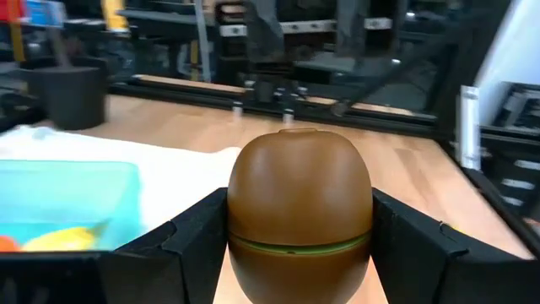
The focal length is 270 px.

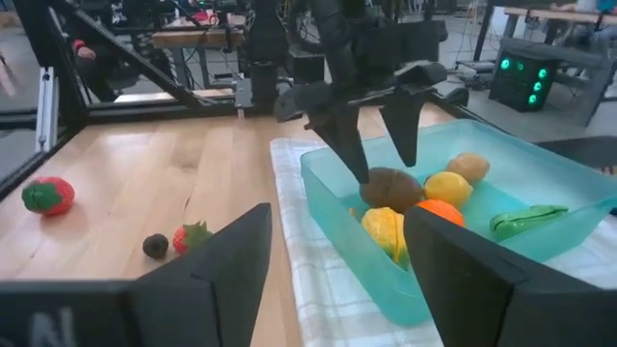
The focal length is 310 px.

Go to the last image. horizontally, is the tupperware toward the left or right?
Right
